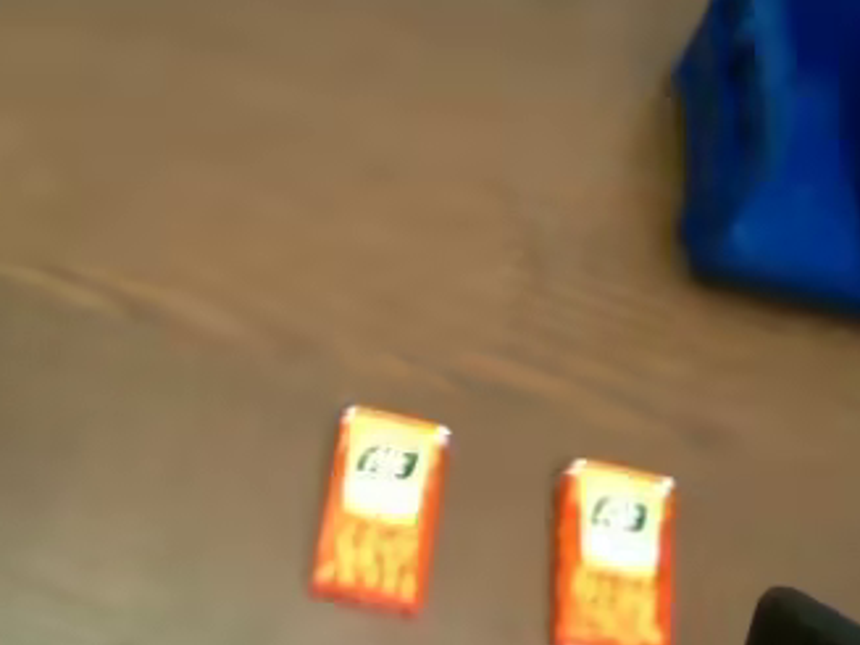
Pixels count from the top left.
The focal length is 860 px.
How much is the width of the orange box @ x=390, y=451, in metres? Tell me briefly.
The real width of the orange box @ x=390, y=451 is roughly 0.038 metres.

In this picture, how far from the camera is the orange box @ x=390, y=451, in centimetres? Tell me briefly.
From where the picture was taken, the orange box @ x=390, y=451 is about 30.1 centimetres away.

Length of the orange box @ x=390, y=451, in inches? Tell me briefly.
Measured end to end, the orange box @ x=390, y=451 is approximately 2.6 inches.

